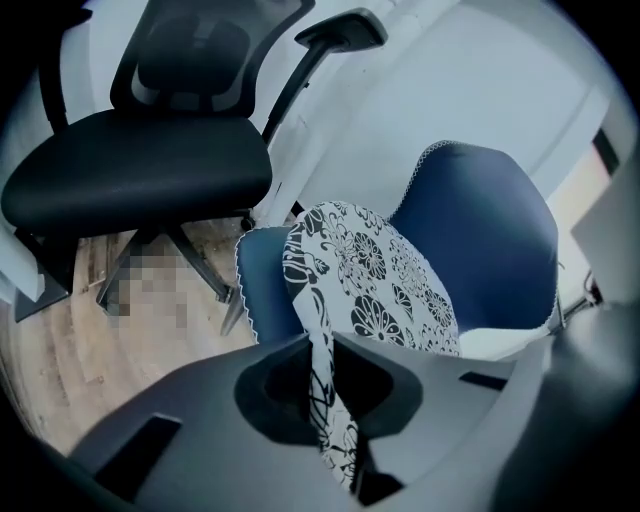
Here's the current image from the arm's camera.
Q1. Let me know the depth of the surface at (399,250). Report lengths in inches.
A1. Approximately 11.3 inches.

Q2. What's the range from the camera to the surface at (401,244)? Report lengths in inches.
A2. 11.9 inches from the camera.

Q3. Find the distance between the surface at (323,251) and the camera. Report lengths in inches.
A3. Roughly 5.5 inches from the viewpoint.

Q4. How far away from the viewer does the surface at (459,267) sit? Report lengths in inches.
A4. It's about 10.8 inches away.

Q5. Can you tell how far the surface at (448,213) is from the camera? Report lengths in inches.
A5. I'd say 10.6 inches.

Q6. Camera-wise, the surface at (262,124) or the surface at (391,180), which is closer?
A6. The surface at (391,180) is closest.

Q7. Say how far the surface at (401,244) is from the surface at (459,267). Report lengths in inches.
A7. I get 6.2 inches.

